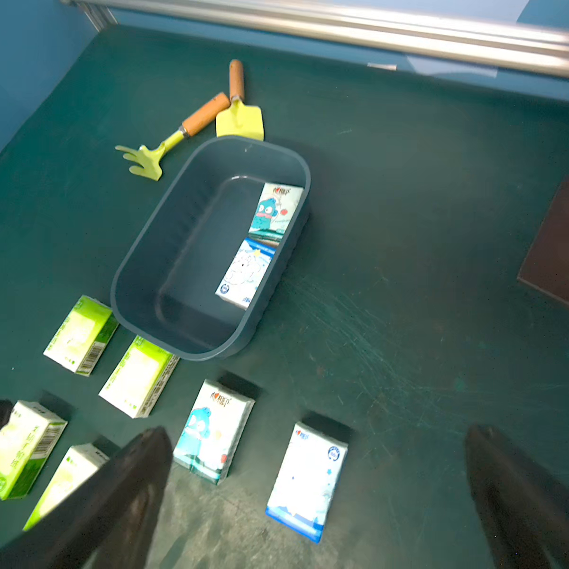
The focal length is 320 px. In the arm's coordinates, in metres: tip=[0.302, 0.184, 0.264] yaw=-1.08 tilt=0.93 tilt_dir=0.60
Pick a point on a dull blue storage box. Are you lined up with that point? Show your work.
Dull blue storage box: pixel (166, 305)
Where the gripper would land, going straight down: (347, 443)
Error right in the picture ~ -0.220 m
Error up in the picture ~ 0.142 m
Picture right, in the arm's axes = (cos(yaw), sin(yaw)) = (cos(-1.08), sin(-1.08)) = (0.471, -0.882)
Picture up, in the arm's axes = (-sin(yaw), cos(yaw)) = (0.882, 0.471)
Move = error right * picture right + error up * picture up = -0.220 * (0.471, -0.882) + 0.142 * (0.882, 0.471) = (0.022, 0.261) m
Goal = tip + move = (0.302, 0.184) + (0.022, 0.261) = (0.324, 0.445) m
Length of the move = sqrt(0.022**2 + 0.261**2) = 0.262 m
Lined up (within 0.02 m)? 0.262 >= 0.02, so no
